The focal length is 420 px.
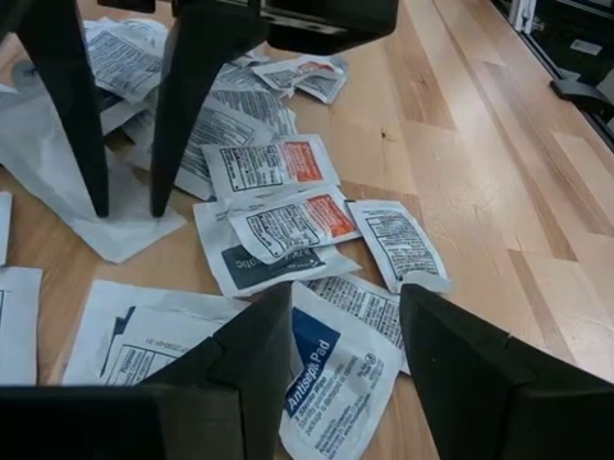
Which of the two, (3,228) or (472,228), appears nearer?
(3,228)

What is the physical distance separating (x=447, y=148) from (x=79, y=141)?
0.650ft

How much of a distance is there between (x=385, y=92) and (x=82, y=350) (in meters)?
0.24

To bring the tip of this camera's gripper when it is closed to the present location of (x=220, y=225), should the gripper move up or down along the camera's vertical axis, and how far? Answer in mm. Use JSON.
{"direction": "up", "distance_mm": 22}

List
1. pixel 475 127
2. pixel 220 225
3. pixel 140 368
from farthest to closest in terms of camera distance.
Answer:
pixel 475 127, pixel 220 225, pixel 140 368

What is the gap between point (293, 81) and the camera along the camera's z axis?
0.25m

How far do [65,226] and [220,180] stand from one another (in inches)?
2.36

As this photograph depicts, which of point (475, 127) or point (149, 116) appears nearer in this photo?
point (149, 116)

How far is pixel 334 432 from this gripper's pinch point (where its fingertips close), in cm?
4.1

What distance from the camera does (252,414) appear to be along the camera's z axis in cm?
6.4

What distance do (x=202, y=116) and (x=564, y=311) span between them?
18.7cm

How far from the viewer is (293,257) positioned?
158mm

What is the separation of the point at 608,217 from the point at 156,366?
264 millimetres

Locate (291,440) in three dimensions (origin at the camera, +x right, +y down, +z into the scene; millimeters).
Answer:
(-4, 59, 114)

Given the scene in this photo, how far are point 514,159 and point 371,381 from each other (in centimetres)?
19.7

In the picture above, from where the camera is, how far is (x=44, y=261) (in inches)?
5.34

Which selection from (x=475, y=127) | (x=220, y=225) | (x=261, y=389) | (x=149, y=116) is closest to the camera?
(x=261, y=389)

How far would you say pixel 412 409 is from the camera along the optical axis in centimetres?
13.3

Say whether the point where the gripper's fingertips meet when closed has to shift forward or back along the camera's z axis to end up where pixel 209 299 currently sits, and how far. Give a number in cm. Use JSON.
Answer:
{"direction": "forward", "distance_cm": 2.6}

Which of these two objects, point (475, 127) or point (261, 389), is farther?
point (475, 127)

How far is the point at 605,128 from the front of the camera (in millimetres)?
342

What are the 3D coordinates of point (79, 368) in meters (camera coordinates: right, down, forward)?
(-0.061, 0.037, 0.110)

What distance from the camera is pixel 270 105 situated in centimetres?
21.4

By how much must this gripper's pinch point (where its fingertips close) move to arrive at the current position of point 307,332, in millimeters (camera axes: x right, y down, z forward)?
(-11, 13, 25)

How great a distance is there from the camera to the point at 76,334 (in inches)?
4.80

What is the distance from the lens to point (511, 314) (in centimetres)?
17.2

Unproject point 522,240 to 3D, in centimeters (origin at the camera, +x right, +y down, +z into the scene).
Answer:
(11.0, 0.6, 21.0)
